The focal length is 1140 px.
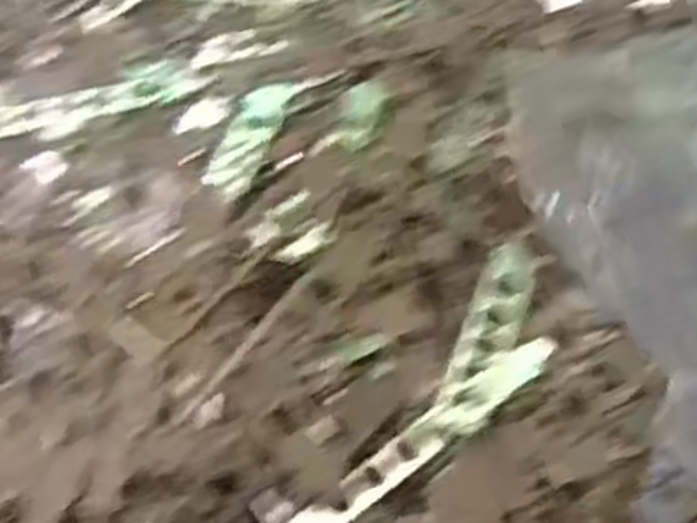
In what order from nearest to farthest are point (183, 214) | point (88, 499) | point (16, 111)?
point (88, 499) → point (183, 214) → point (16, 111)

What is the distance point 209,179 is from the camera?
47.4 centimetres

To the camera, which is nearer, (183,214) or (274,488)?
(274,488)

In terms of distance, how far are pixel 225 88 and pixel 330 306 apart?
0.487 ft

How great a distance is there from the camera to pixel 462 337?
45.5cm

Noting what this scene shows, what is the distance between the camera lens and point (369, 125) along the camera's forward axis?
50.5 cm

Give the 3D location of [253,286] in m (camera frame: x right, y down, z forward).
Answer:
(-0.036, 0.010, 0.437)

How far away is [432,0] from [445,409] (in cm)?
23.8

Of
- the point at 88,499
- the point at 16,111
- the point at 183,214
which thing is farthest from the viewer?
the point at 16,111

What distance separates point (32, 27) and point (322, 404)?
26.8 centimetres

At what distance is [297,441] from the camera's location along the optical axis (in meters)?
0.42

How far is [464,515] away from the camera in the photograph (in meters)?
0.42

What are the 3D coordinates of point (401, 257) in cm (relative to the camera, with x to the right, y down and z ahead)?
(2.2, -0.2, 47.8)

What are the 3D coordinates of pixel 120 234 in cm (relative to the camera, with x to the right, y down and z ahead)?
(-9.2, -1.1, 46.0)

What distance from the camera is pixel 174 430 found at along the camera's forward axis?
0.42m

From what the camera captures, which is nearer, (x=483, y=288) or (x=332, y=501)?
(x=332, y=501)

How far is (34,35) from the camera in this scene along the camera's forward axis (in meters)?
0.57

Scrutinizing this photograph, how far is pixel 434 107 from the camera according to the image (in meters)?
0.52

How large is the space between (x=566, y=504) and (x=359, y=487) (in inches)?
3.03

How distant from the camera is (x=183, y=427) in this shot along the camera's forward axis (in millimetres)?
421

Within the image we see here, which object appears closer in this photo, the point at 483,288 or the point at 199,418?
the point at 199,418

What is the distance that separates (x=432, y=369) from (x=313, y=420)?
0.06m

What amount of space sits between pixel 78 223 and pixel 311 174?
9.9 cm
